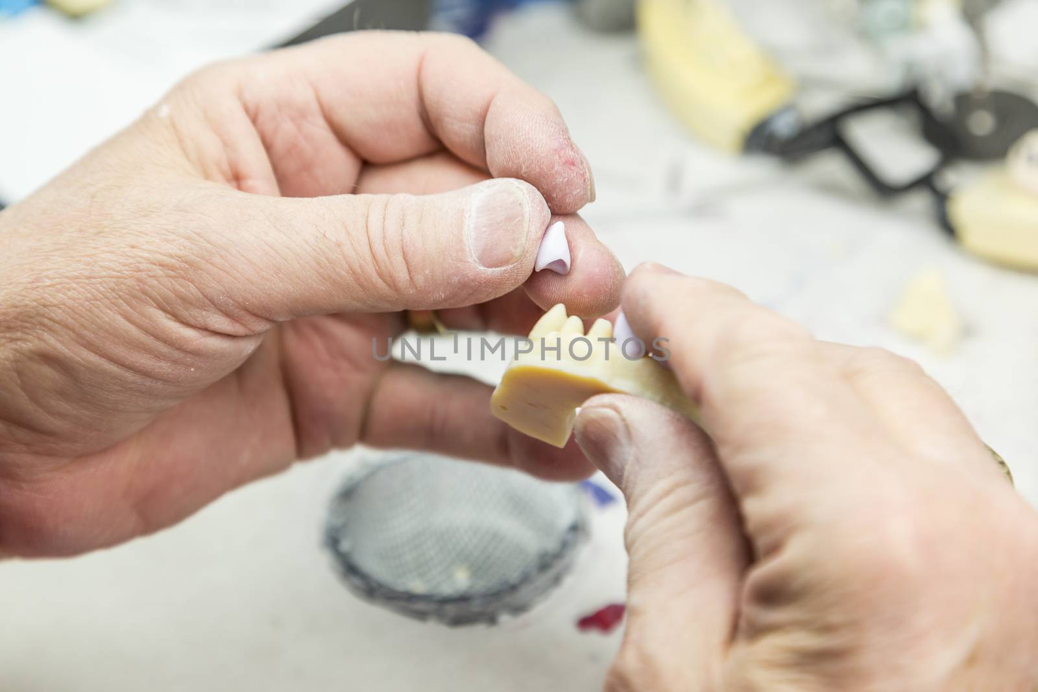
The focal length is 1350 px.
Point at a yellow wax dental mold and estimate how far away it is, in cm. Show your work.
Position in the image: (575, 378)
Edges: (494, 390), (673, 373)
Span in the image = √((673 − 494)² + (390 − 373)²) = 180 px
True span ≈ 3.9 cm
Distance = focal length × true span ÷ span in the image = 1350 × 3.9 ÷ 180 = 29.2 cm
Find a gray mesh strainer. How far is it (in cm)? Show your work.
Position in the image: (451, 537)
Edges: (327, 531), (579, 544)
Span in the image = √((579 − 327)² + (544 − 531)²) = 252 px
True span ≈ 7.1 cm
Distance = focal length × true span ÷ span in the image = 1350 × 7.1 ÷ 252 = 38.0 cm
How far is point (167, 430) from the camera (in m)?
0.36
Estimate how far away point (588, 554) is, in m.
0.38
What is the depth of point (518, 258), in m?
0.31
